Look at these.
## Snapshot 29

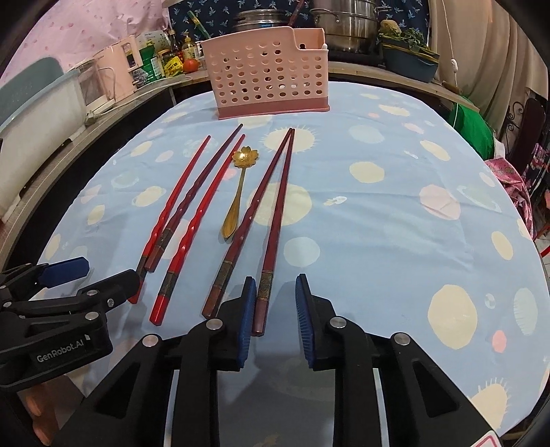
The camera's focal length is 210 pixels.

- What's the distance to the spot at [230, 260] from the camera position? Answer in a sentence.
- The spot at [230, 260] has a depth from the camera of 14.1 cm.
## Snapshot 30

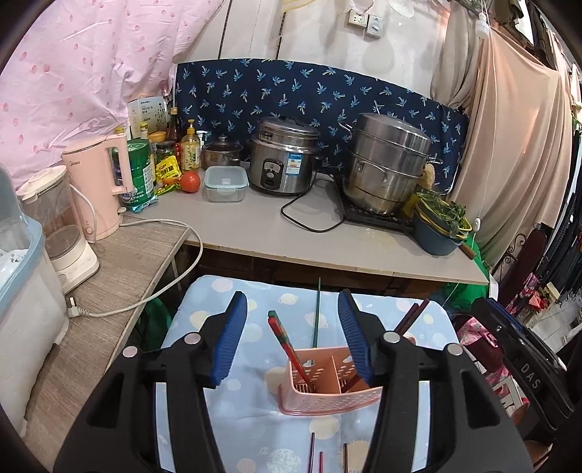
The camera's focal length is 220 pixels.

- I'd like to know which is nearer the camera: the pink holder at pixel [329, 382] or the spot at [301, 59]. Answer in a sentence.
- Out of the pink holder at pixel [329, 382] and the spot at [301, 59], closest to the camera is the pink holder at pixel [329, 382].
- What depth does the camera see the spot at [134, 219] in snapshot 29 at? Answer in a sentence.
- From the lens, the spot at [134, 219] in snapshot 29 is about 18.5 cm away.
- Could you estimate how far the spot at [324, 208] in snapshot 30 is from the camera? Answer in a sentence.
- The depth at the spot at [324, 208] in snapshot 30 is 80.6 cm.
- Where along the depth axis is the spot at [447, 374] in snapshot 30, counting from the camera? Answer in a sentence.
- The distance from the camera to the spot at [447, 374] in snapshot 30 is 5.2 cm.
